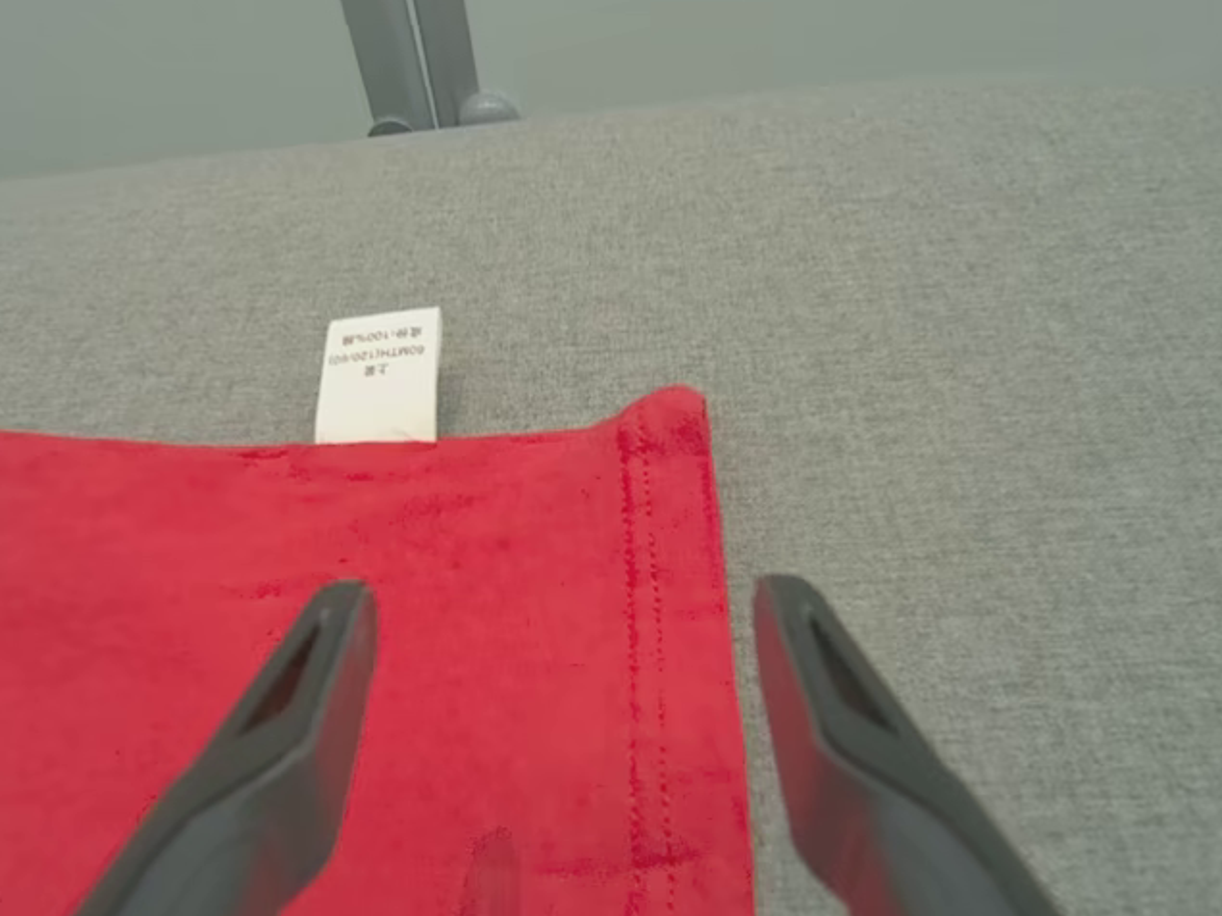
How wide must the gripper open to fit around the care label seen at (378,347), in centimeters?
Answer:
Close to 2.7 centimeters.
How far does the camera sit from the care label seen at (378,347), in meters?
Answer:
0.222 meters from the camera.
